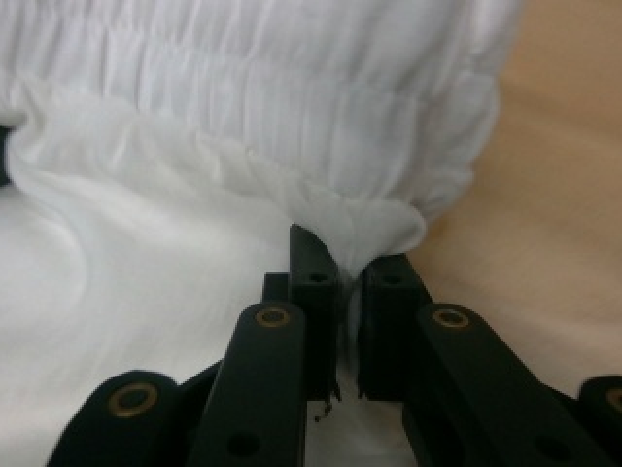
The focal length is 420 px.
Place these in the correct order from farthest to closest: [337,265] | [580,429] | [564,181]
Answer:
[564,181] > [337,265] > [580,429]

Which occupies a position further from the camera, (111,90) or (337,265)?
(111,90)

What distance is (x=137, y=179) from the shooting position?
0.130 m

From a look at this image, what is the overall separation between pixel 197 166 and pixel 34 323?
0.064 meters

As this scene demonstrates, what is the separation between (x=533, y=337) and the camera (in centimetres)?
11.5

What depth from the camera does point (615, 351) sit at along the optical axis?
0.369 feet

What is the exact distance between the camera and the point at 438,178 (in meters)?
0.107

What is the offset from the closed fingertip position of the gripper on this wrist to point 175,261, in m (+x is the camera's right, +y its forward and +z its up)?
(-0.044, 0.008, -0.002)

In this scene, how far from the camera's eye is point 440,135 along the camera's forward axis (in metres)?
0.112

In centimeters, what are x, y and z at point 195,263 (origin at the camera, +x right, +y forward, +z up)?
(-3.3, 12.0, -0.9)

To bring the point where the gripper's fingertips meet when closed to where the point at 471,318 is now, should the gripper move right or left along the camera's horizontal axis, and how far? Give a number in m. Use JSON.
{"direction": "right", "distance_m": 0.023}

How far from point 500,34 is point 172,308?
0.121 meters

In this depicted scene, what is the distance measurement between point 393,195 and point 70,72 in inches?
4.72

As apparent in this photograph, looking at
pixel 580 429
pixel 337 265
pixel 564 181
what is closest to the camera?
pixel 580 429

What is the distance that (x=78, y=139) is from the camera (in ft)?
0.439

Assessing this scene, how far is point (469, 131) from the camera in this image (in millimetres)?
113

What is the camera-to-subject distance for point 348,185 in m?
0.102

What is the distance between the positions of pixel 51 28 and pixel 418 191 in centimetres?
13.7

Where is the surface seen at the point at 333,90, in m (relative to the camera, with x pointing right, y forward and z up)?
(0.006, 0.119, 0.040)

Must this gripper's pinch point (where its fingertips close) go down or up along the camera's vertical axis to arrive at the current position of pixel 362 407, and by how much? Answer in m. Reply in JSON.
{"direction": "down", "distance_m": 0.030}

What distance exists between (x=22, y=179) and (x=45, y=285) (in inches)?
1.48

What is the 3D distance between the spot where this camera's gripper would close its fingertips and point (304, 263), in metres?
0.027

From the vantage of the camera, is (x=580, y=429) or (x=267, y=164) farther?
(x=267, y=164)

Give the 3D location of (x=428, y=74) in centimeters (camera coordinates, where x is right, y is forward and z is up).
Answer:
(3.2, 11.5, 4.3)

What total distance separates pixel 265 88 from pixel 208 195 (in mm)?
36

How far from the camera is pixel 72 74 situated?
0.142 m
